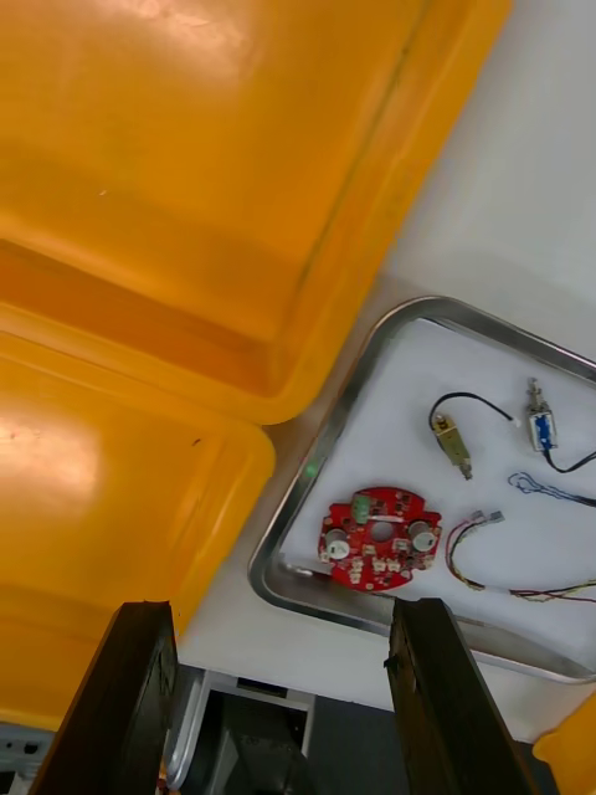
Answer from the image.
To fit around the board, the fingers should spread 8.6 cm.
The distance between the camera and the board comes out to 37.2 cm.
